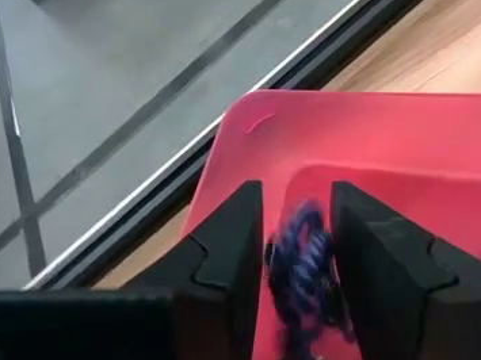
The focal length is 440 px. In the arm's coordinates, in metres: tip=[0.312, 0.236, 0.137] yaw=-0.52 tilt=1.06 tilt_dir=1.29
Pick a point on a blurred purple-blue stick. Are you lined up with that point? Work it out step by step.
Blurred purple-blue stick: at (297, 270)
Spot straight below the gripper: (387, 320)
Gap right in the image ≈ -0.001 m
Gap up in the image ≈ -0.018 m, ignoring height (the point only appears above the landing spot because of the viewpoint)
Image right, in the arm's axes = (cos(yaw), sin(yaw)) = (cos(-0.52), sin(-0.52)) = (0.868, -0.497)
Image up, in the arm's axes = (-sin(yaw), cos(yaw)) = (0.497, 0.868)
Move = gap right × image right + gap up × image up = -0.001 × (0.868, -0.497) + (-0.018) × (0.497, 0.868) = (-0.010, -0.015) m
Goal = tip + move = (0.312, 0.236) + (-0.010, -0.015) = (0.302, 0.221) m
Length of the move = √((-0.010)² + (-0.015)²) = 0.018 m
Lined up (within 0.02 m)? 0.018 < 0.02, so yes
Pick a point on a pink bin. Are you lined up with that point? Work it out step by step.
Pink bin: at (457, 165)
Spot straight below the gripper: (387, 320)
Gap right in the image ≈ 0.048 m
Gap up in the image ≈ 0.065 m
Image right, in the arm's axes = (cos(yaw), sin(yaw)) = (cos(-0.52), sin(-0.52)) = (0.868, -0.497)
Image up, in the arm's axes = (-sin(yaw), cos(yaw)) = (0.497, 0.868)
Move = gap right × image right + gap up × image up = 0.048 × (0.868, -0.497) + 0.065 × (0.497, 0.868) = (0.074, 0.033) m
Goal = tip + move = (0.312, 0.236) + (0.074, 0.033) = (0.386, 0.269) m
Length of the move = √(0.074² + 0.033²) = 0.081 m
Lined up (within 0.02 m)? 0.081 ≥ 0.02, so no
